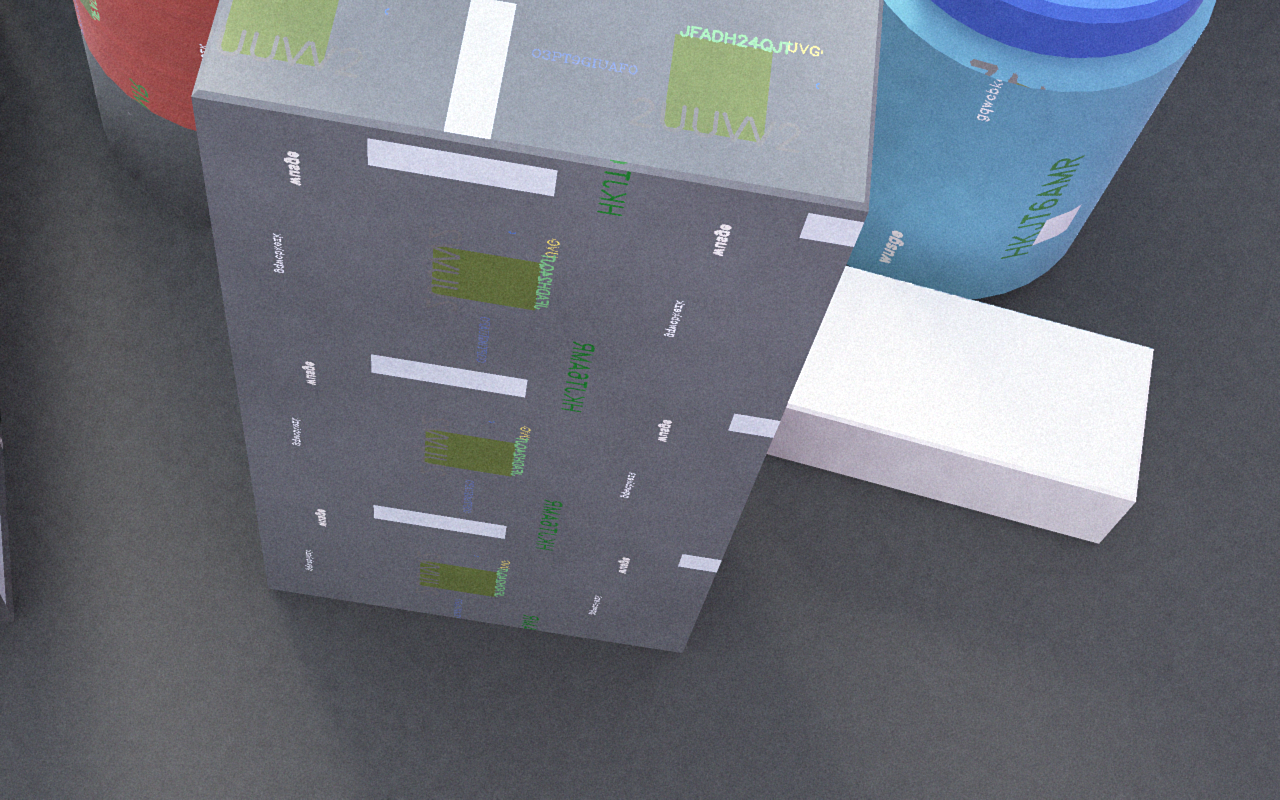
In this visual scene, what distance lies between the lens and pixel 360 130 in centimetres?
24.5

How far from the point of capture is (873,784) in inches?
15.61

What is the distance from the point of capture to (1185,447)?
17.53 inches

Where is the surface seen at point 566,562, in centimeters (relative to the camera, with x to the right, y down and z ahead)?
(-1.5, 3.3, 36.7)

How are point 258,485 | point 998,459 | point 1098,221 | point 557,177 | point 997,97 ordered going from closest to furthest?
point 557,177 < point 258,485 < point 997,97 < point 998,459 < point 1098,221

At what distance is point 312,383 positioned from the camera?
0.31 meters

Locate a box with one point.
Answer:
[526, 286]

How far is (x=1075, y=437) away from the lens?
1.355 ft

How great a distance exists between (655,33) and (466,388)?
77 millimetres

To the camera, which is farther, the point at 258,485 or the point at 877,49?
the point at 258,485

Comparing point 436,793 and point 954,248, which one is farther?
point 954,248

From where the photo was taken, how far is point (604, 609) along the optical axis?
387 millimetres

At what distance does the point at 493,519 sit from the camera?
0.35m

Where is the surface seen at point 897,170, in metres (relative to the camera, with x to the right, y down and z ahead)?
(0.058, -0.052, 0.412)

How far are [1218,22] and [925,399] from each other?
0.17 metres

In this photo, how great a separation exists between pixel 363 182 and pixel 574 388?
6.1cm

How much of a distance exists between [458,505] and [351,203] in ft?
0.33

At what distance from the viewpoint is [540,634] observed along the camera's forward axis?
0.40m
